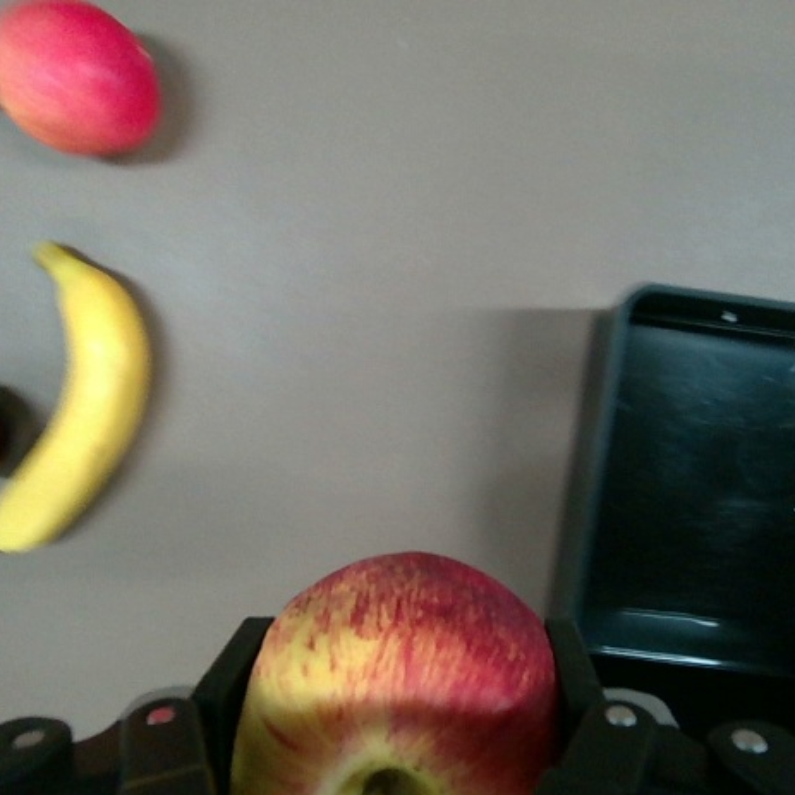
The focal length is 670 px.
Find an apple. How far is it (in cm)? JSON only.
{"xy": [395, 687], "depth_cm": 11.8}
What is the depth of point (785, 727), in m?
0.391
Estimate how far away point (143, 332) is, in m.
0.406
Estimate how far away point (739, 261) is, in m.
0.398
